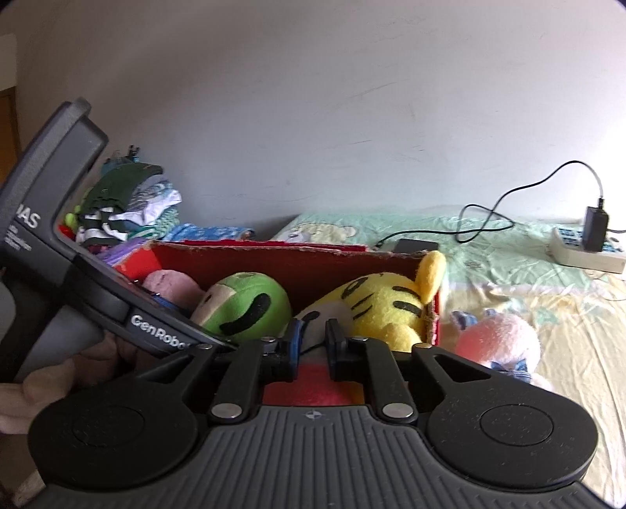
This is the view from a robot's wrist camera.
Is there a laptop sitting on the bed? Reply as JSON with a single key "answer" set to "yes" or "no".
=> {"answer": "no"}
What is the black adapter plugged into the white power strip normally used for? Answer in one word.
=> Charging
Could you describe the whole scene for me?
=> A dark gripper labelled GenRobot reaches toward a red-lined cardboard box holding several soft plush toys. The box is in front of a bed or similar surface covered with a pale patterned sheet, with another plush toy, a pile of folded clothes and a white power strip with a black cable around it. A plain, light-coloured wall fills the background.
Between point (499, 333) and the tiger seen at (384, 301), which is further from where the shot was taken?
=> I'd go with point (499, 333).
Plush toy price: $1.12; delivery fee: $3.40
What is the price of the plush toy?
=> The plush toy costs $1.12.
